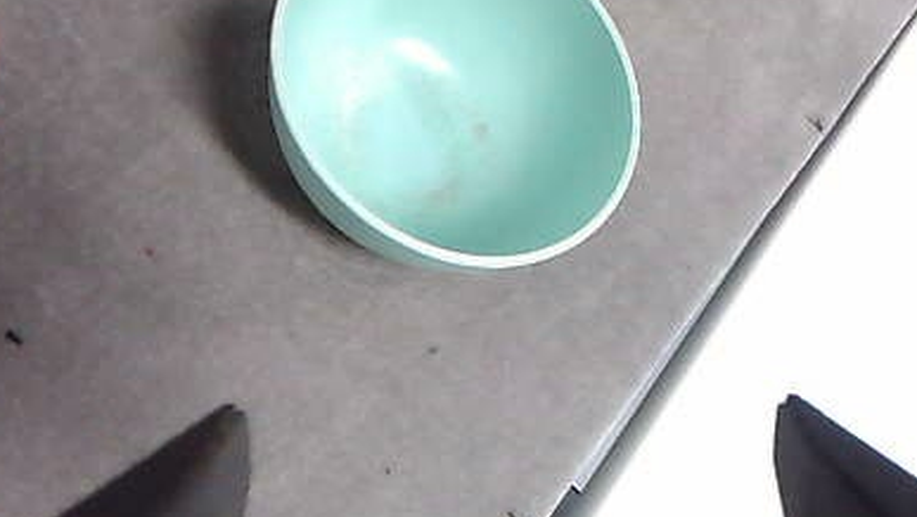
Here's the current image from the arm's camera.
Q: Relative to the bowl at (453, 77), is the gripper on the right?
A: Yes
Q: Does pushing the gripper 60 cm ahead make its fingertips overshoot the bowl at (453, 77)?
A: Yes
